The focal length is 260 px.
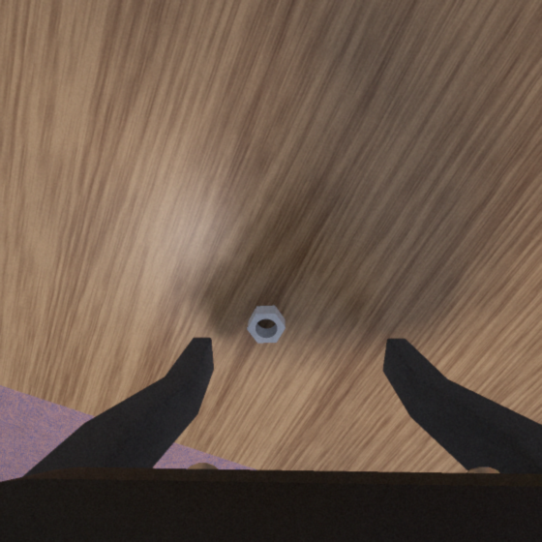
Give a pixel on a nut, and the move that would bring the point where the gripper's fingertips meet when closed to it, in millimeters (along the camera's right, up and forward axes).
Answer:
(266, 332), offset (-12, 5, 12)

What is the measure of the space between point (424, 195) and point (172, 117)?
0.087 m

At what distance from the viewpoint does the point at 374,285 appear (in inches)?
4.05

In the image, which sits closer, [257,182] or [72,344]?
[257,182]

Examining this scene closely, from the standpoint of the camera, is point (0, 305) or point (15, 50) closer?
point (15, 50)

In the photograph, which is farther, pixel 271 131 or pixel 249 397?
pixel 249 397

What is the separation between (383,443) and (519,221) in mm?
115

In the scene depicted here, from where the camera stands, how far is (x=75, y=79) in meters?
0.080

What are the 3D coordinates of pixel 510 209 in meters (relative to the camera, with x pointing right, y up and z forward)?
(0.084, 0.022, 0.093)

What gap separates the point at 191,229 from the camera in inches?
3.76

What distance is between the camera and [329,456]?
135 millimetres

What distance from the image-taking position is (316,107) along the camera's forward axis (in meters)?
0.083

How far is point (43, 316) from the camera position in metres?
0.108

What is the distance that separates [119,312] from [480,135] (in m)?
0.144

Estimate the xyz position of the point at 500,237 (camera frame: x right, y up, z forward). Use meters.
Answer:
(0.084, 0.012, 0.096)

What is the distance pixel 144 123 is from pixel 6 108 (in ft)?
0.141

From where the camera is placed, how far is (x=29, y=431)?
3.486 feet

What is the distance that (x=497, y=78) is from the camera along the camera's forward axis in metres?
0.080
